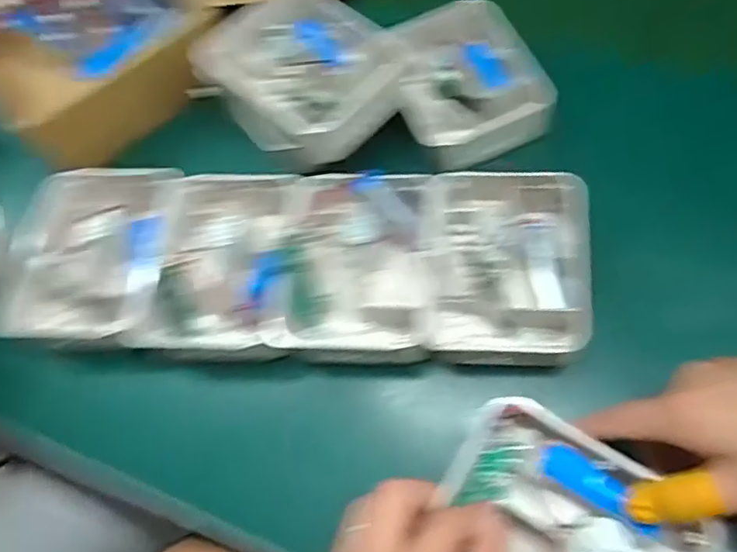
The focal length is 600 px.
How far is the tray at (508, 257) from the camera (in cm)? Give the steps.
Edge pixels: (508, 172), (508, 365)
True span ≈ 13.2 cm
Apparent span = 365 - 172 = 193 px
Distance from the camera = focal length × true span / apparent span = 600 × 13.2 / 193 = 41.0 cm
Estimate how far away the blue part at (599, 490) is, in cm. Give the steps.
Edge pixels: (539, 454), (659, 529)
True span ≈ 7.6 cm
Apparent span = √((659 - 539)² + (529 - 454)²) = 142 px
Distance from the camera = focal length × true span / apparent span = 600 × 7.6 / 142 = 32.1 cm
